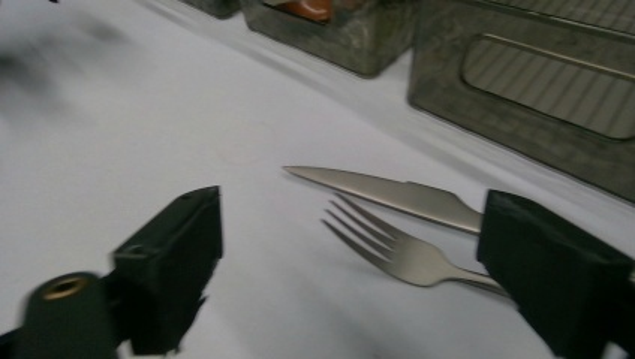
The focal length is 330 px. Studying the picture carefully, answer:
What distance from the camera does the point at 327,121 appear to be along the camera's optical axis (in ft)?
0.721

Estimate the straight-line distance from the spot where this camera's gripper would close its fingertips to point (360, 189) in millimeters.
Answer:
70

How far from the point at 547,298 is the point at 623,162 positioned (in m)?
0.129

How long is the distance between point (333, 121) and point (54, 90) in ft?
0.822

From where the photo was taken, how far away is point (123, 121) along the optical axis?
0.244 m

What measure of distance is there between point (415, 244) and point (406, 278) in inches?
0.72

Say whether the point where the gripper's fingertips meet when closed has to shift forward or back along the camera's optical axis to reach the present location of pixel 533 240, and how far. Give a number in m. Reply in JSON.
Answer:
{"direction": "back", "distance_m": 0.040}

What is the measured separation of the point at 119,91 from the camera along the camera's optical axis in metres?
0.270

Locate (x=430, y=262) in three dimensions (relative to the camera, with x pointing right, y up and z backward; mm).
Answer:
(53, -39, -152)

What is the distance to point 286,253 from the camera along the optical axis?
0.164m

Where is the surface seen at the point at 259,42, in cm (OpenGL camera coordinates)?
(-5.1, 12.3, -29.2)

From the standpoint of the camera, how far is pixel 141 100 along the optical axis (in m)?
0.258

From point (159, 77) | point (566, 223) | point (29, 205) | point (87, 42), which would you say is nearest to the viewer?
point (566, 223)

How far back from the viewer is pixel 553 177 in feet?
0.573

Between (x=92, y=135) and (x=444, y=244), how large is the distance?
25.0cm

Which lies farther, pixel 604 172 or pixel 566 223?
pixel 604 172

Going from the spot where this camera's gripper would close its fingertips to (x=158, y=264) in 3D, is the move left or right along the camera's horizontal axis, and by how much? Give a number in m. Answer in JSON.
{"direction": "left", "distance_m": 0.037}

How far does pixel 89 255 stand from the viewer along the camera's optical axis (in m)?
0.176

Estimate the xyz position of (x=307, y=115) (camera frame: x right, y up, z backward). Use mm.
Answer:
(-6, 44, -225)

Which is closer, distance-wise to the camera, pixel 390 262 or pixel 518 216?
pixel 518 216

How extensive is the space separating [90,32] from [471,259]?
41.5 centimetres

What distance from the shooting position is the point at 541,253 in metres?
0.071

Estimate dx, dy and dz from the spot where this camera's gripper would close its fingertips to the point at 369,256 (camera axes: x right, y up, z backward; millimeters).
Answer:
(16, -31, -46)

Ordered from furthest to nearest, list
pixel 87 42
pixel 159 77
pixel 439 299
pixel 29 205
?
pixel 87 42
pixel 159 77
pixel 29 205
pixel 439 299

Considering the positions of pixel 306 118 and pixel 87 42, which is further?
pixel 87 42

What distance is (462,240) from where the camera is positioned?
158 millimetres

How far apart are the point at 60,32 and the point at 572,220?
482 millimetres
